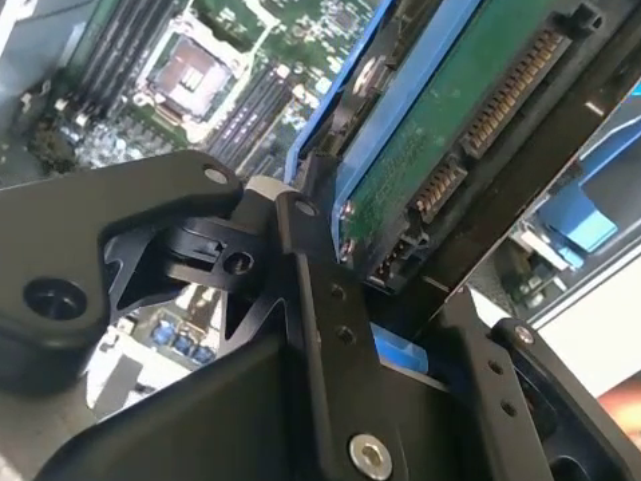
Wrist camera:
The direct distance between the point at <59, 2> and the disk near <450, 127> works out to 357 mm.
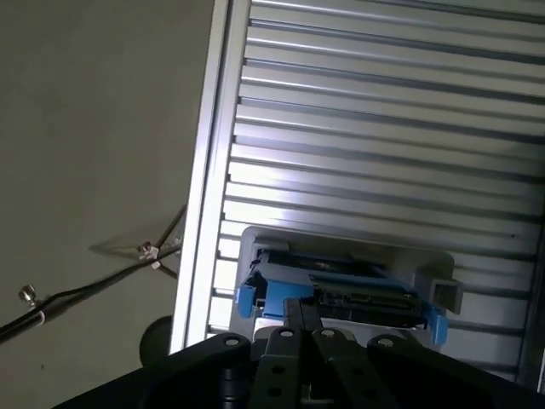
The direct distance between the point at <84, 159> and the disk near <341, 285> works out to 1187 mm.
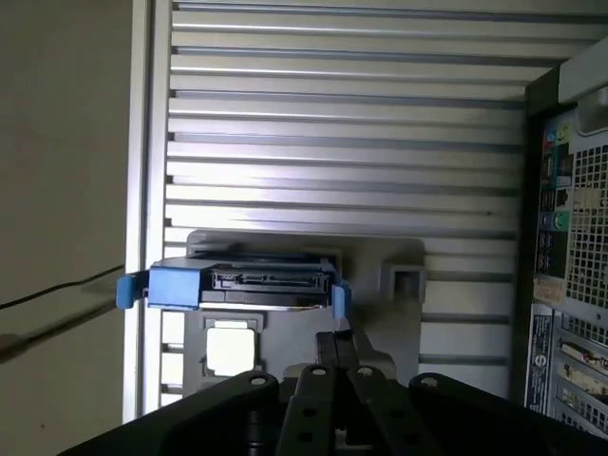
The direct distance between the disk near <271, 281> and the point at <40, 430> works out to 1359 mm.
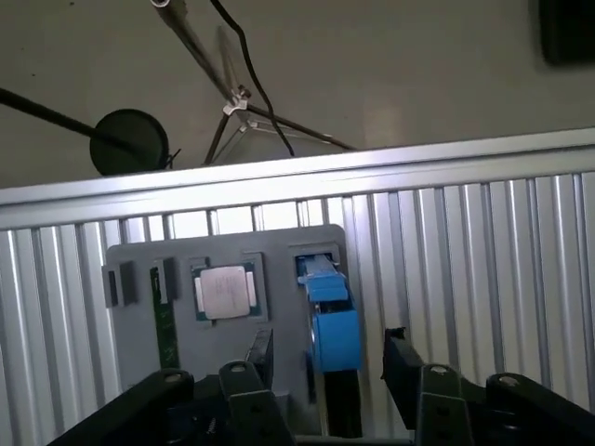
The direct distance between the green memory stick near <165, 330> and the disk near <332, 321> works out to 197 mm.
